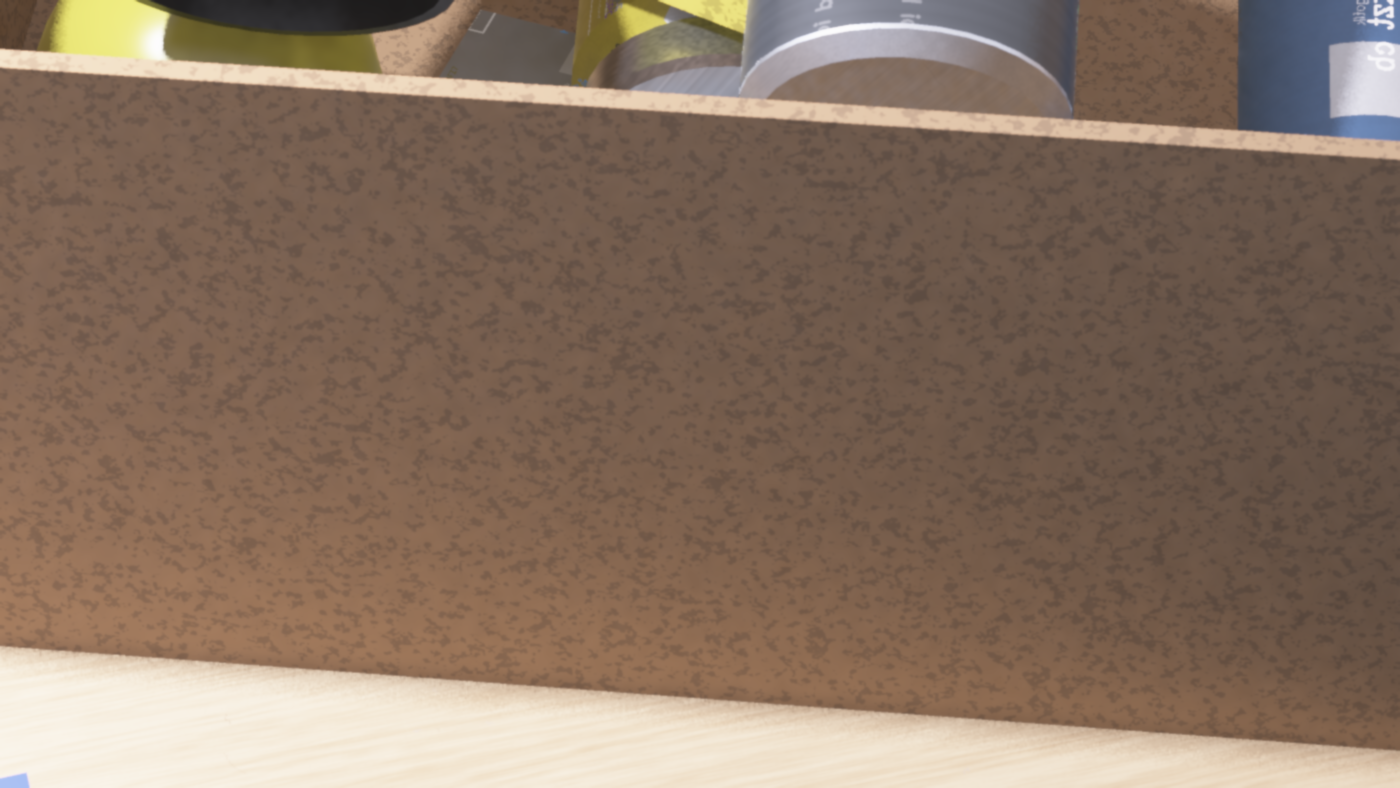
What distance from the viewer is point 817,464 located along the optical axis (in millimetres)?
798

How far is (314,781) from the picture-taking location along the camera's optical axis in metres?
0.840

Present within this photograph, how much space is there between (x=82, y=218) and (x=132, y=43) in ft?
0.414

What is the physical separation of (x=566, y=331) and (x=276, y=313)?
5.7 cm

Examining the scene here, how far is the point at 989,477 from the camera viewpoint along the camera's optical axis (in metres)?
0.796

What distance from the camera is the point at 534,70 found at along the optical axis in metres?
0.975

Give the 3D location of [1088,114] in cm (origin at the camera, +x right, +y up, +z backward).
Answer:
(9.5, 6.9, -97.9)

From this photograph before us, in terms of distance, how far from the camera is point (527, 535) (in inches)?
32.36

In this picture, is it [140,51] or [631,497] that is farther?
[140,51]

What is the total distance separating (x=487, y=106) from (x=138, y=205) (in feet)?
0.247

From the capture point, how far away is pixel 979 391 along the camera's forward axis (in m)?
0.779

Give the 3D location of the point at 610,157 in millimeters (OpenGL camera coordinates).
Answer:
(-17, 44, -742)

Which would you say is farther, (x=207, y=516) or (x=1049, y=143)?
(x=207, y=516)

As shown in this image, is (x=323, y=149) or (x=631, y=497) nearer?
(x=323, y=149)

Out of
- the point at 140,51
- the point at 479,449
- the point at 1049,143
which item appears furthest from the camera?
the point at 140,51

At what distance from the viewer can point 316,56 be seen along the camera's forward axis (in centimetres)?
89.3

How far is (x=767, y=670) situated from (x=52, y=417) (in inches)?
6.29

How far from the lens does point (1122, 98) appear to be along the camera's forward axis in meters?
0.983

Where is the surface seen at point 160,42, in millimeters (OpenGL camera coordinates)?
(-119, 78, -883)

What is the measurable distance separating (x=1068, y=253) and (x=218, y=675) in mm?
223

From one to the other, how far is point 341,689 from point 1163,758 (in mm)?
176

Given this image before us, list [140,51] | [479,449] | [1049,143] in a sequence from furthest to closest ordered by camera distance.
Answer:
[140,51]
[479,449]
[1049,143]

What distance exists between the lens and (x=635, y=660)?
0.848m
